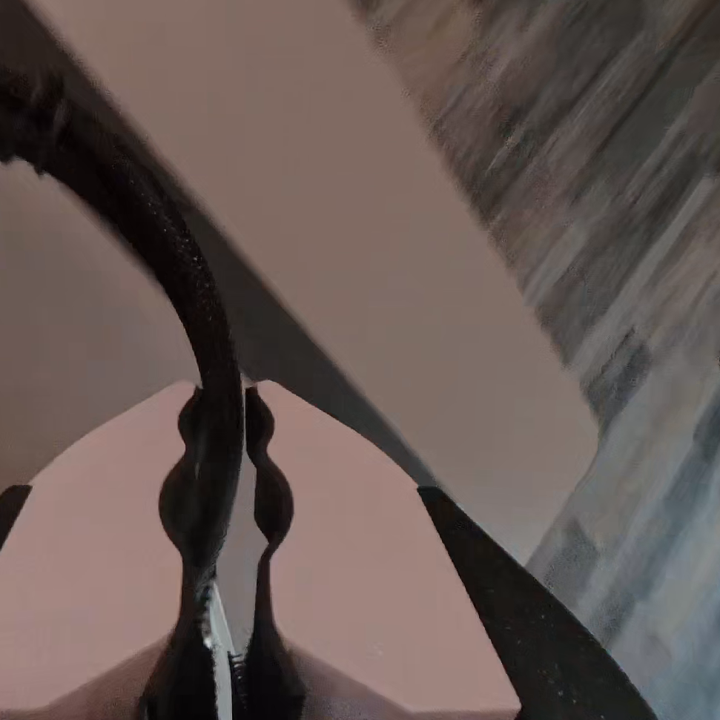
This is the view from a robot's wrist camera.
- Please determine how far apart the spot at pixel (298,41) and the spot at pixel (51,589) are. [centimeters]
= 34.2
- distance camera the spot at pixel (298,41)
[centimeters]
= 34.5
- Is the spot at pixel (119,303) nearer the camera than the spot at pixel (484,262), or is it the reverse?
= spot at pixel (119,303)
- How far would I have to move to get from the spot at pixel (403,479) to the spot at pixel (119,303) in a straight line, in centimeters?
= 23.0
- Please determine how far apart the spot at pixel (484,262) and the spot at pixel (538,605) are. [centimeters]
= 37.9
